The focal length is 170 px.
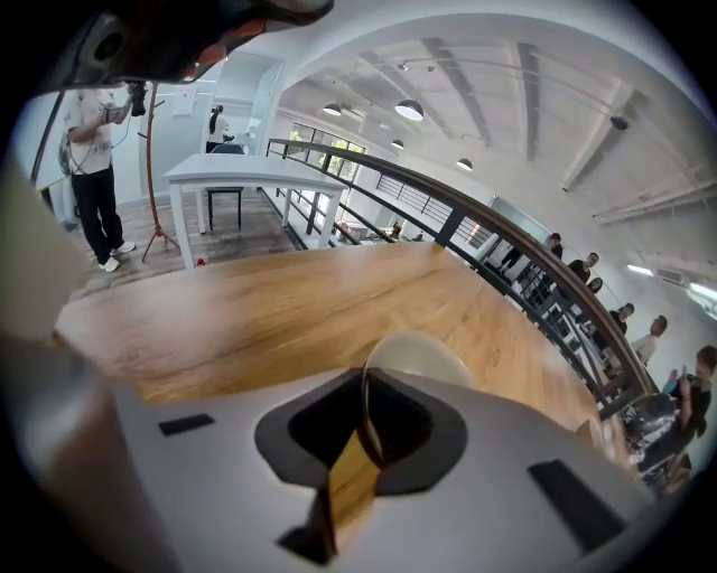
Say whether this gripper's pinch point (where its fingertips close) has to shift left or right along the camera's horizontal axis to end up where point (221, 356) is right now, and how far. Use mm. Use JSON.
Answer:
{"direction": "left", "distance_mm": 124}

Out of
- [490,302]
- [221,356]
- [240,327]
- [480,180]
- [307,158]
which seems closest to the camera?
[221,356]

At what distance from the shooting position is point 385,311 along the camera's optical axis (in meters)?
0.24

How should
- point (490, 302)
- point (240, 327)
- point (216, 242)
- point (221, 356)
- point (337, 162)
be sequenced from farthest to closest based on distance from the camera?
point (337, 162)
point (216, 242)
point (490, 302)
point (240, 327)
point (221, 356)

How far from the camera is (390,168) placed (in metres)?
0.87

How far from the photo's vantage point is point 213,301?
5.95 inches

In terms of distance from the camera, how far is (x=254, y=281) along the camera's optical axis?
196 millimetres

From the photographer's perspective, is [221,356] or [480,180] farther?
[480,180]

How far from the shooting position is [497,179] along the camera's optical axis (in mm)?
4108

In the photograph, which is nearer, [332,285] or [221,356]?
[221,356]

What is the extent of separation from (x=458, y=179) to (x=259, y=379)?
7142 millimetres

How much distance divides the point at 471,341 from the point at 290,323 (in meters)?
0.28

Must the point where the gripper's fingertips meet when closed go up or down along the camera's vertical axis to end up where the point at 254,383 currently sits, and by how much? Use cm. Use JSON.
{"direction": "down", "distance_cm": 3.2}

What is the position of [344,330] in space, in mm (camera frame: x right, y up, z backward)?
(-25, -56, -193)

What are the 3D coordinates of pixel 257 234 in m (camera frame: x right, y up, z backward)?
(-1.195, 0.543, -1.625)

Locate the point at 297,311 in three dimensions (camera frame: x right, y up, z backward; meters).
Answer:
(-0.080, -0.033, -0.188)

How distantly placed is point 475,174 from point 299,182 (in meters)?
6.44

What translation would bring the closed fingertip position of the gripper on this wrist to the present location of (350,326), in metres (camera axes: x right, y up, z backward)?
(-0.012, 0.001, -0.094)

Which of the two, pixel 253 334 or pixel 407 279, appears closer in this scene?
pixel 253 334

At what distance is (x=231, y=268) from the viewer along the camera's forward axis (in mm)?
196

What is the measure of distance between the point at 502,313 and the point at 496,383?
0.908ft

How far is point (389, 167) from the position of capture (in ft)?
2.86

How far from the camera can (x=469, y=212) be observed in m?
0.65

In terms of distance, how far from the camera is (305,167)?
1.19 m

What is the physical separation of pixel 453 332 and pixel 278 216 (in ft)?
8.11

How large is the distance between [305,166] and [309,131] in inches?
220.26

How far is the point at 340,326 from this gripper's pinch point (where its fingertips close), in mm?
92
